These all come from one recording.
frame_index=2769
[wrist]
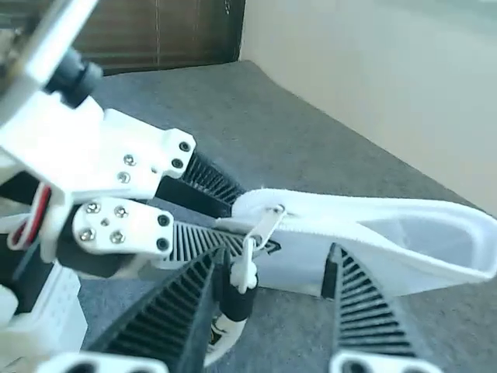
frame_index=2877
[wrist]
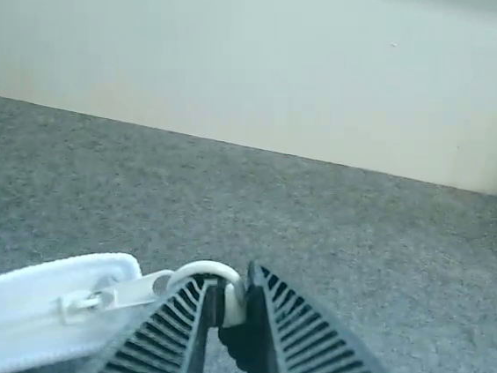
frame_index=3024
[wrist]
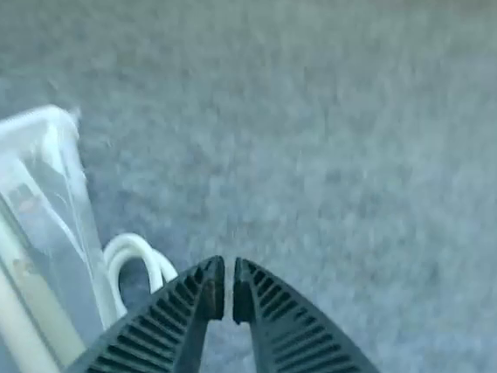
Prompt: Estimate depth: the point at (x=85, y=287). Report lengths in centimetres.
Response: Around 18.7 cm

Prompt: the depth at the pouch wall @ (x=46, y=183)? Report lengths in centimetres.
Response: Around 21.8 cm

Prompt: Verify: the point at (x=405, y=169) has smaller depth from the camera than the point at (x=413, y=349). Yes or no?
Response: No

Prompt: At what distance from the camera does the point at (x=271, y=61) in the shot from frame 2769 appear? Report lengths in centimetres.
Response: Around 73.7 cm

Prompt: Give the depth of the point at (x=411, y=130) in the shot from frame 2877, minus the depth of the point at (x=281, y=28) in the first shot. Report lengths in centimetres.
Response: -18.4 cm

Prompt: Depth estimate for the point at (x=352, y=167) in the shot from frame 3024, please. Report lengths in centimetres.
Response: Around 22.8 cm

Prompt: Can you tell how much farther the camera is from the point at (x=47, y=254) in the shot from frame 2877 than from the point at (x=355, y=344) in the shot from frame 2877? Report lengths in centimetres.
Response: Around 25.2 cm

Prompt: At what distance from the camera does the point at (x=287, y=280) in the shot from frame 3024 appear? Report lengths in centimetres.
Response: Around 19.1 cm

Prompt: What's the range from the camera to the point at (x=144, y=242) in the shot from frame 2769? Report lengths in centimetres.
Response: Around 13.9 cm

